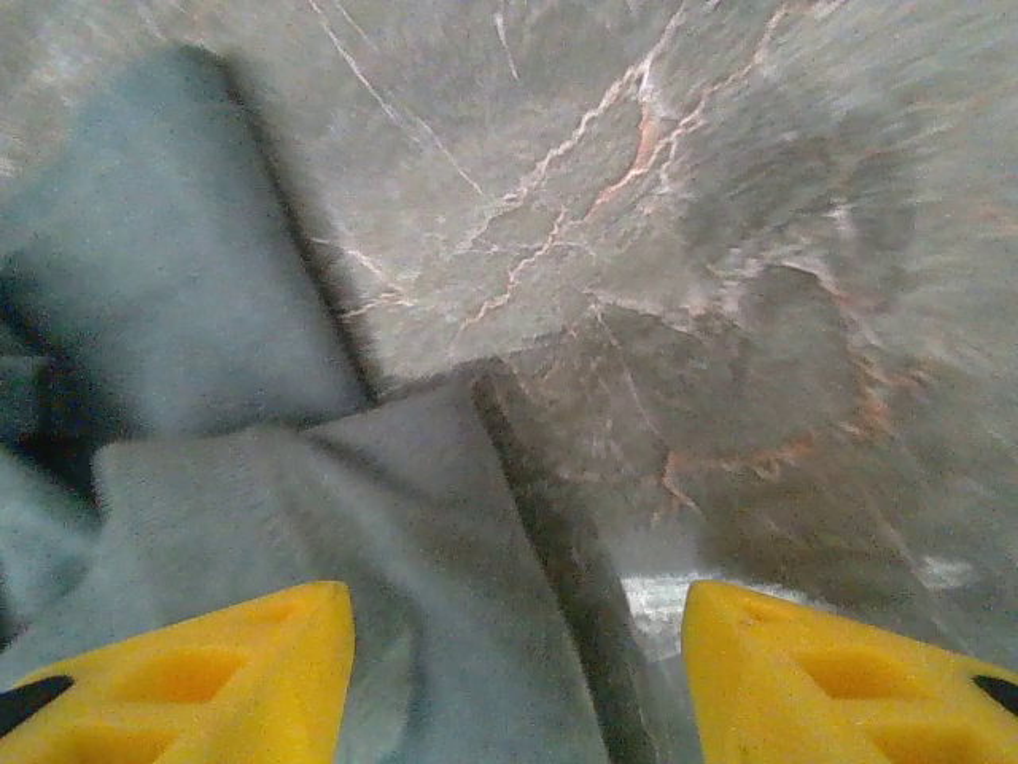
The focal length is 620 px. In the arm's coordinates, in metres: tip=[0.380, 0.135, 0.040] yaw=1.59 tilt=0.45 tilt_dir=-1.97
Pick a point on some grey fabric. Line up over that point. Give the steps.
Grey fabric: at (153, 274)
Spot straight below the gripper: (544, 572)
Error right in the image ≈ -0.090 m
Error up in the image ≈ 0.045 m
Image right, in the arm's axes = (cos(yaw), sin(yaw)) = (cos(1.59), sin(1.59)) = (-0.019, 1.000)
Image up, in the arm's axes = (-sin(yaw), cos(yaw)) = (-1.000, -0.019)
Move = error right × image right + error up × image up = -0.090 × (-0.019, 1.000) + 0.045 × (-1.000, -0.019) = (-0.043, -0.091) m
Target = tip + move = (0.380, 0.135) + (-0.043, -0.091) = (0.337, 0.044) m
Distance to move = √((-0.043)² + (-0.091)²) = 0.101 m
Lined up already (within 0.02 m)? 0.101 ≥ 0.02, so no
